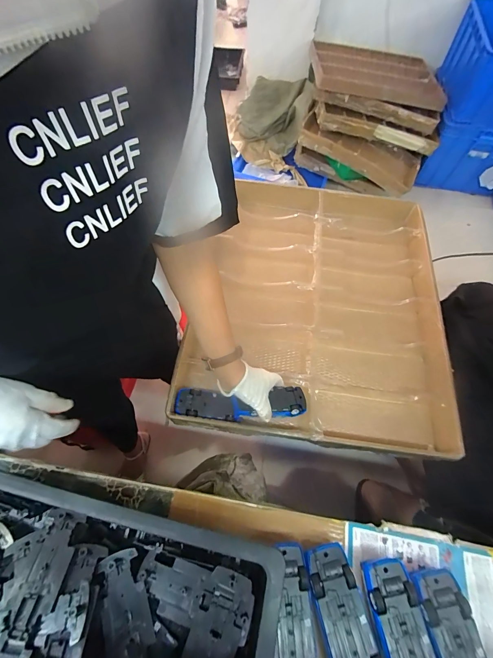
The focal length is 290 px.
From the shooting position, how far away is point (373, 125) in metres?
1.416

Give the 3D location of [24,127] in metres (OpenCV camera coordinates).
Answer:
(-0.121, -0.110, 0.161)

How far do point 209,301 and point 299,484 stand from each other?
846mm

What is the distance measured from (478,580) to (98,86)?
0.635 metres

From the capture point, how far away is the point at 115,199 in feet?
0.725

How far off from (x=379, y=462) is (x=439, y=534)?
742mm

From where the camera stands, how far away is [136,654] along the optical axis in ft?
0.958

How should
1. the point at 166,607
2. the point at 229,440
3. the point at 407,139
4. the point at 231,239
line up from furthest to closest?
the point at 407,139
the point at 229,440
the point at 231,239
the point at 166,607

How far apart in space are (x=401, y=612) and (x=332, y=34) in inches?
97.57

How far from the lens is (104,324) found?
0.774 meters

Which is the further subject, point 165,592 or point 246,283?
point 246,283

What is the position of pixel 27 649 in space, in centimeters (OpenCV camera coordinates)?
(-20.0, 29.2, 26.8)

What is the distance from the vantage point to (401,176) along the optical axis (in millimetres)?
1519

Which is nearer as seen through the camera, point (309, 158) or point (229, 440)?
point (229, 440)

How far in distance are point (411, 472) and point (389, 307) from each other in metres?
0.651

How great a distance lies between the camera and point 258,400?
473 mm

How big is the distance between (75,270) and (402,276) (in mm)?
830

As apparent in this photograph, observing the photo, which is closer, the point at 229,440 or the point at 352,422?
the point at 352,422

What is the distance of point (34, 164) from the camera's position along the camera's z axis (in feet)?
0.568

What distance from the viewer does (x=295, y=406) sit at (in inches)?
20.89

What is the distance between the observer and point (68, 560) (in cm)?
31.2

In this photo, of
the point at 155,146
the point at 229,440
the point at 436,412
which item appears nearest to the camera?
the point at 155,146

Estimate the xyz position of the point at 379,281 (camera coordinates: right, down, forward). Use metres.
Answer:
(0.335, -0.118, 0.739)
